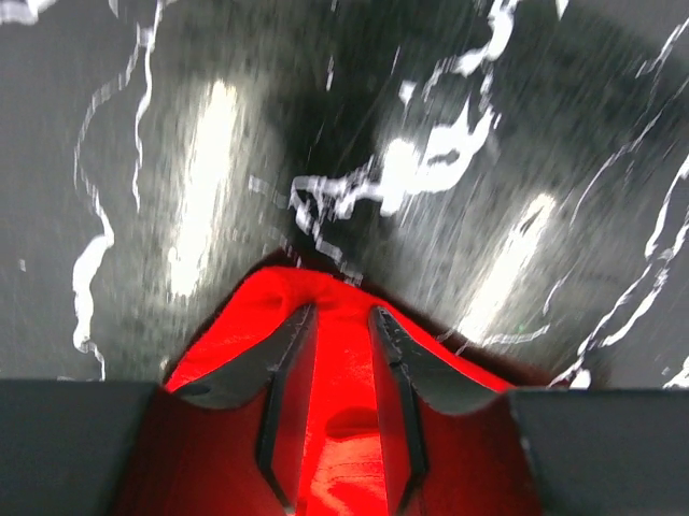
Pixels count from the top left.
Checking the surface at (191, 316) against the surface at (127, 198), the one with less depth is the surface at (127, 198).
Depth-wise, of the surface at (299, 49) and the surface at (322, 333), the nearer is the surface at (299, 49).
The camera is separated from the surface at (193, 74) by 0.113 m.
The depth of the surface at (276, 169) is 0.127 m.
